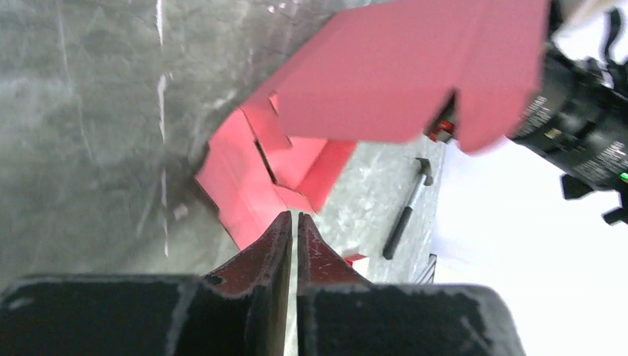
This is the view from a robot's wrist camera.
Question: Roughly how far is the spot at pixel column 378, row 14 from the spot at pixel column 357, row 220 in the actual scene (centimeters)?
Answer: 20.2 centimeters

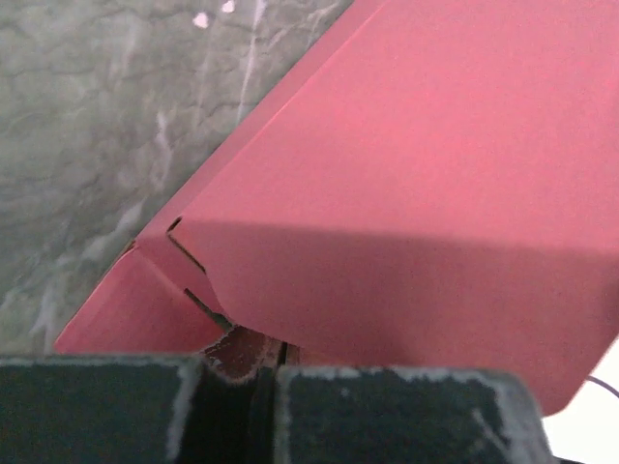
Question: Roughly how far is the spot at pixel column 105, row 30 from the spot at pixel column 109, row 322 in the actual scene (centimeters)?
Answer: 7.1 centimeters

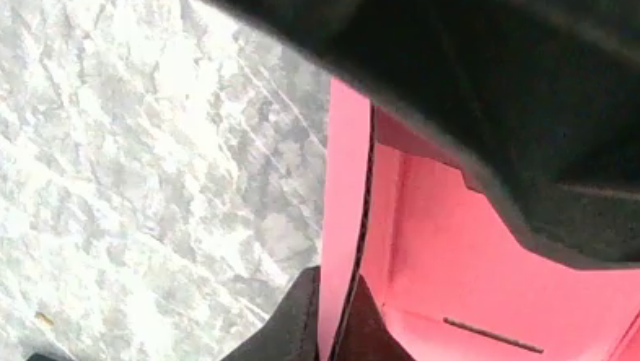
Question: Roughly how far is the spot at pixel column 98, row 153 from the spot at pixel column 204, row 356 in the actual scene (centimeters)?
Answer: 10.9 centimeters

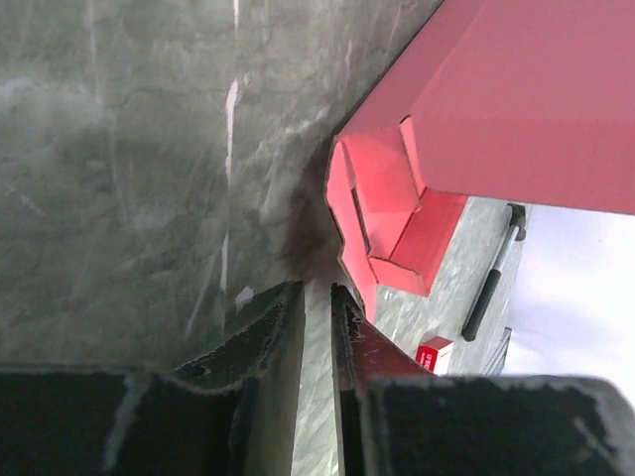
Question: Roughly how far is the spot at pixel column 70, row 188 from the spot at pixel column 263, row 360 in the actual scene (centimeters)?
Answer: 5.0 centimeters

